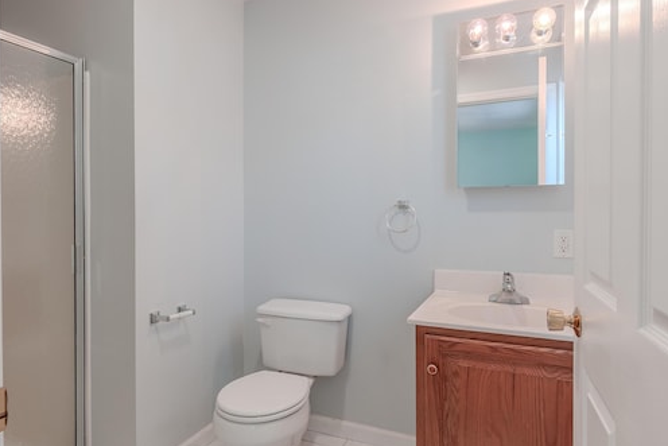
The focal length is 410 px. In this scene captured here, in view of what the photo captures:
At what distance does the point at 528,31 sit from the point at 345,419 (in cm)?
205

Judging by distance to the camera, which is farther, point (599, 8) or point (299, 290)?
point (299, 290)

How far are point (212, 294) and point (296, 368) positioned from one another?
59 cm

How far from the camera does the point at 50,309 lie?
170 centimetres

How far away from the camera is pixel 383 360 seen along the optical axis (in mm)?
2059

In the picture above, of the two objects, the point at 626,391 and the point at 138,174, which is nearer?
the point at 626,391

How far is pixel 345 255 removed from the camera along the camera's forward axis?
213cm

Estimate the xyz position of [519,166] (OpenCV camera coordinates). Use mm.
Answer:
(805, -246, 1773)

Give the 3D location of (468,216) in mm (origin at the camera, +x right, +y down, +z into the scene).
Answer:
(623, -31, 1895)

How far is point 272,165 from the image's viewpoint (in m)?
2.30

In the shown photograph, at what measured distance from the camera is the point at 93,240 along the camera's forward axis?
1.78 meters

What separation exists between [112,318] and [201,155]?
87cm

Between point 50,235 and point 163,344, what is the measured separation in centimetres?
67

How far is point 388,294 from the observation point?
6.69ft

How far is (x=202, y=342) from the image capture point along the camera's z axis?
2075 mm

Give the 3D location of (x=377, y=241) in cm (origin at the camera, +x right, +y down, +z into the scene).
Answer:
(22, 10, 206)

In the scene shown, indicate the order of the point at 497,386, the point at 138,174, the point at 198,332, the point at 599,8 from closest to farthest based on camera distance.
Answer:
the point at 599,8, the point at 497,386, the point at 138,174, the point at 198,332

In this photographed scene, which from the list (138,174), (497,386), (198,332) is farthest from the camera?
(198,332)

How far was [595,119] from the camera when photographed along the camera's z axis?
0.78 metres

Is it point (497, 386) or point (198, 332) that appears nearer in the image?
point (497, 386)

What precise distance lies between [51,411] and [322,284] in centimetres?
131

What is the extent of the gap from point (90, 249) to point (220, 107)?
96cm

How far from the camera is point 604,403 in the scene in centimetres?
72
